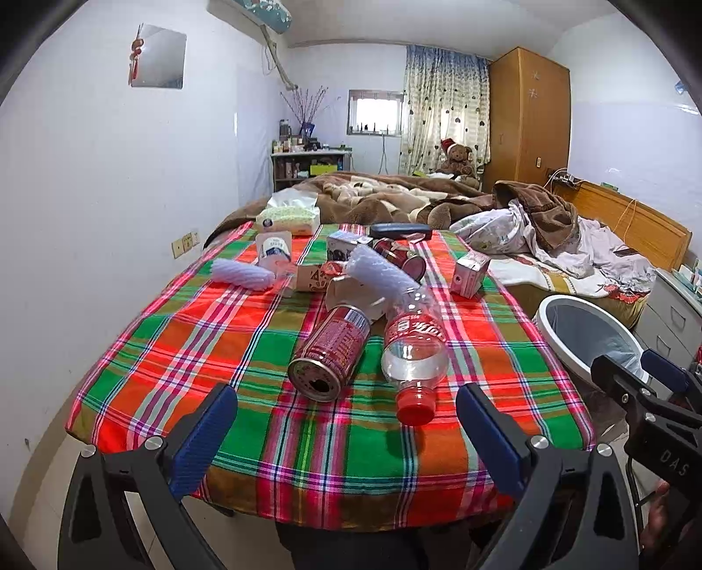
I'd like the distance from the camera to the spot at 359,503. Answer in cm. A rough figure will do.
The depth is 16 centimetres.

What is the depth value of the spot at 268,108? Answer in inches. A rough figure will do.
Maybe 75 inches.

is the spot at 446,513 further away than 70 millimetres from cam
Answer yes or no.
yes

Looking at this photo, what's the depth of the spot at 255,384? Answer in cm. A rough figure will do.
Maybe 24 centimetres.

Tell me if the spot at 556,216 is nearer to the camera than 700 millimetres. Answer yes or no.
no

